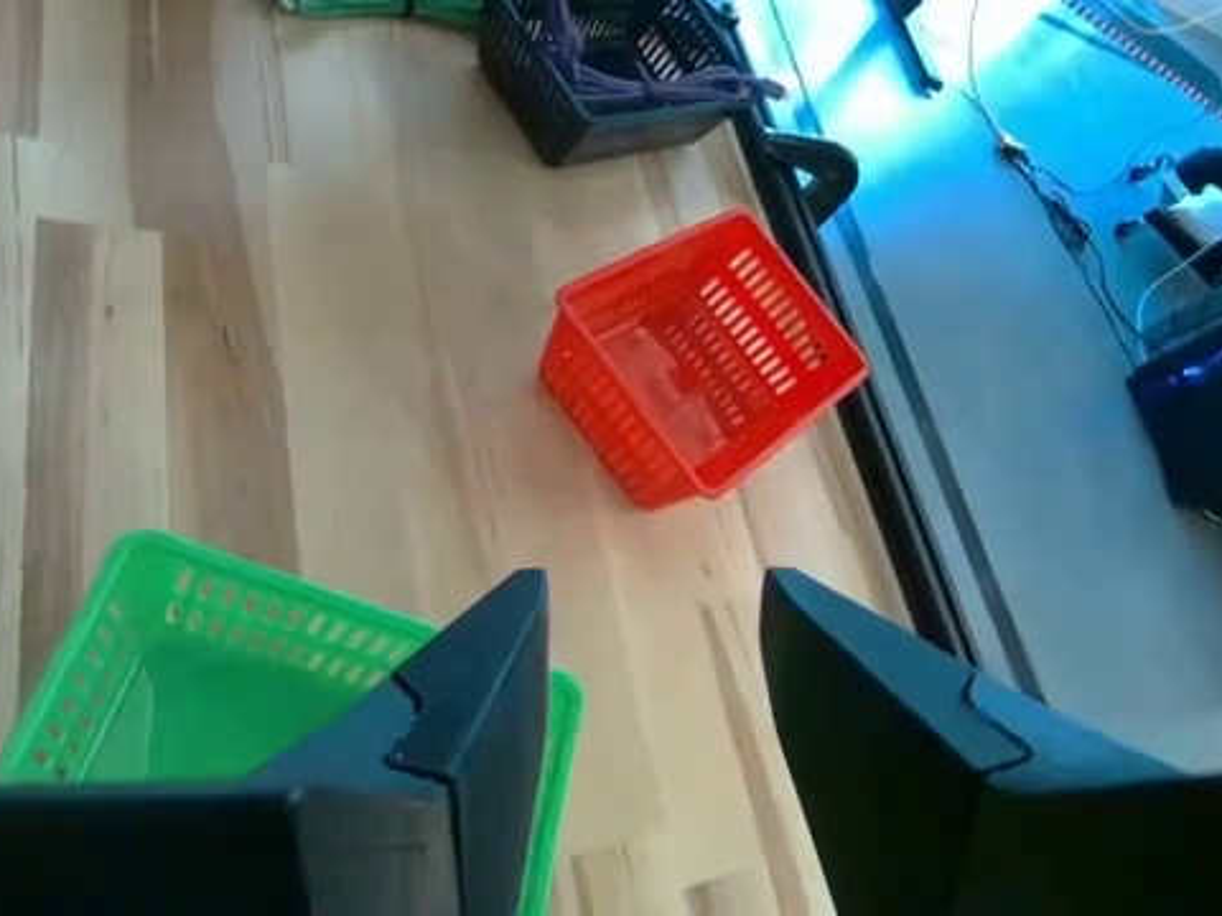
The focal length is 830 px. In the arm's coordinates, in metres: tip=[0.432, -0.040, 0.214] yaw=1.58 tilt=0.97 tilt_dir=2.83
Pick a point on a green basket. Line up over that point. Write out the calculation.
Green basket: at (176, 667)
Spot straight below the gripper: (346, 817)
Offset right in the picture ≈ -0.064 m
Offset up in the picture ≈ 0.041 m
Picture right, in the arm's axes = (cos(yaw), sin(yaw)) = (cos(1.58), sin(1.58)) = (-0.009, 1.000)
Picture up, in the arm's axes = (-sin(yaw), cos(yaw)) = (-1.000, -0.009)
Move = offset right × picture right + offset up × picture up = -0.064 × (-0.009, 1.000) + 0.041 × (-1.000, -0.009) = (-0.040, -0.064) m
New position = tip + move = (0.432, -0.040) + (-0.040, -0.064) = (0.392, -0.104) m
Length of the move = √((-0.040)² + (-0.064)²) = 0.075 m
Already lined up (within 0.02 m)? 0.075 ≥ 0.02, so no
